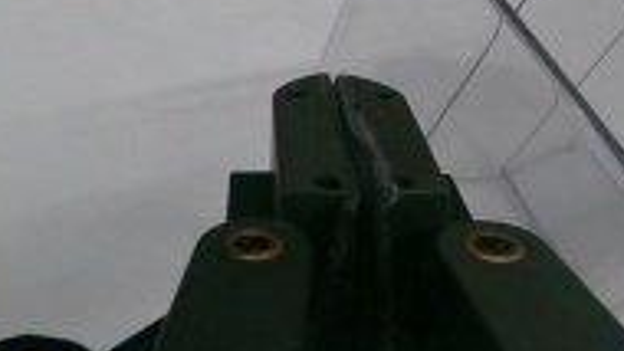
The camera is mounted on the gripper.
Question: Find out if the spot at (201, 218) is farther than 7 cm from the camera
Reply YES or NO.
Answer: YES.

